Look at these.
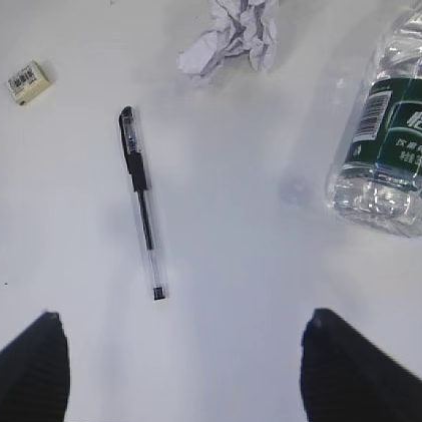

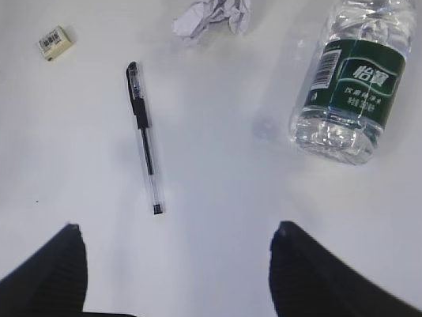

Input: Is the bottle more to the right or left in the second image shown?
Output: right
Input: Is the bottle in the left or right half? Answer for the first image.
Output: right
